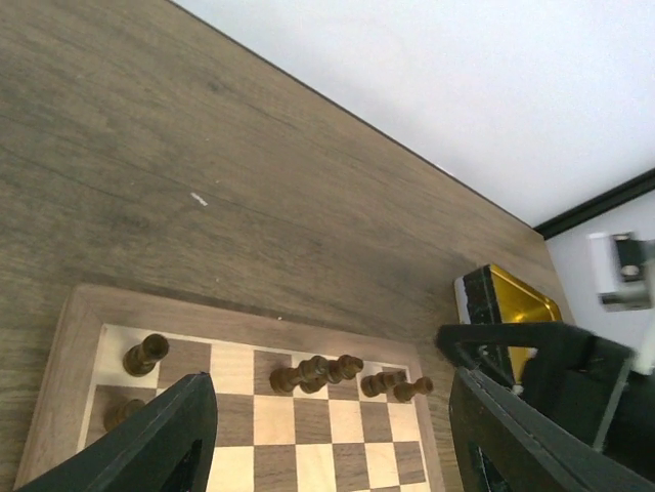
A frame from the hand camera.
* **TCP to the dark brown pawn located at (x=141, y=358) along tool axis:** 0.091 m
* **measured depth of the board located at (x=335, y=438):** 0.281 m
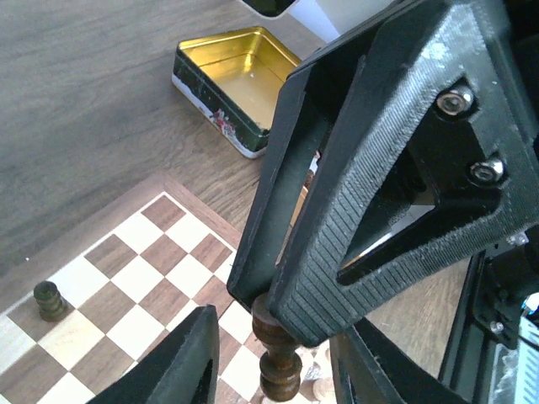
* **TCP to the dark brown pawn located at (x=53, y=307) along tool axis:** 0.099 m
